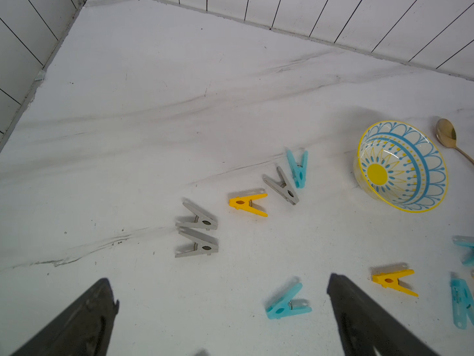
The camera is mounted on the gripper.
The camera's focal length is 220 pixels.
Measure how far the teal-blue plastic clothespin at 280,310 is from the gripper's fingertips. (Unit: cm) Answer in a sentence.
Measured from the fingertips, the teal-blue plastic clothespin at 280,310 is 22.8 cm away.
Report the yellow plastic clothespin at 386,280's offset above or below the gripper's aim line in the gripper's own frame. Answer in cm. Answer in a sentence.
The up/down offset of the yellow plastic clothespin at 386,280 from the tool axis, in the gripper's frame, is 17.7 cm down.
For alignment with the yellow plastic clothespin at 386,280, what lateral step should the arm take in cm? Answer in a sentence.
Taken left-right from the claw, the yellow plastic clothespin at 386,280 is located 22.9 cm right.
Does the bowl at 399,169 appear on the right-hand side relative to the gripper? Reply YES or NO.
YES
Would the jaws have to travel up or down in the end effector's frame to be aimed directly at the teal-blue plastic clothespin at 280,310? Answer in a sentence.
For pointing at the teal-blue plastic clothespin at 280,310, the required vertical shift in the gripper's own frame is down.
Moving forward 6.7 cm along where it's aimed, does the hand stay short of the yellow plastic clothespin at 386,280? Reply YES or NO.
YES
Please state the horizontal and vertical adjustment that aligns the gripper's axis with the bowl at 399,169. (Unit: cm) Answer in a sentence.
The in-plane displacement from the gripper axis to the bowl at 399,169 amounts to 28.0 cm right and 7.3 cm down.
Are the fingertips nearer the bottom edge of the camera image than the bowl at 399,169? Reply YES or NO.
YES.
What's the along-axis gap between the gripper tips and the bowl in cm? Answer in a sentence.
Only counting the approach direction, the bowl is forward of the fingertip plane by 22.9 cm.
